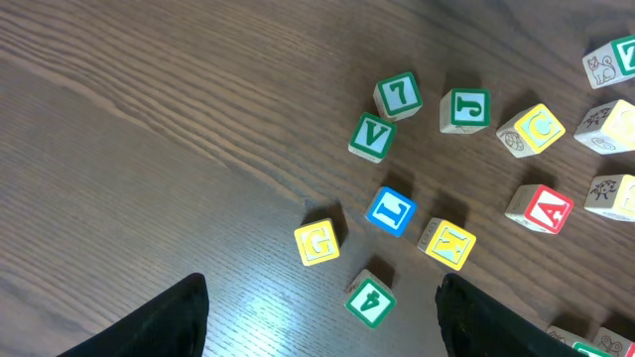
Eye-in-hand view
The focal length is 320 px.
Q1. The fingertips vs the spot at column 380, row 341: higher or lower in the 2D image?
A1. Higher.

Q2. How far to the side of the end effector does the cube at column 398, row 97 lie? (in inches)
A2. Right by 2.5 inches.

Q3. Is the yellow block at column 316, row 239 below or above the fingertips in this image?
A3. Above.

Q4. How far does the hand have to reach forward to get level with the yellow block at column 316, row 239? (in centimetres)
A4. About 13.7 centimetres.

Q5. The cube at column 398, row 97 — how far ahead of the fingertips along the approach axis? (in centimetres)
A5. About 18.9 centimetres.

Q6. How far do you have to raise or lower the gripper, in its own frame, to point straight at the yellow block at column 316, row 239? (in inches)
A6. Down by 3.3 inches.

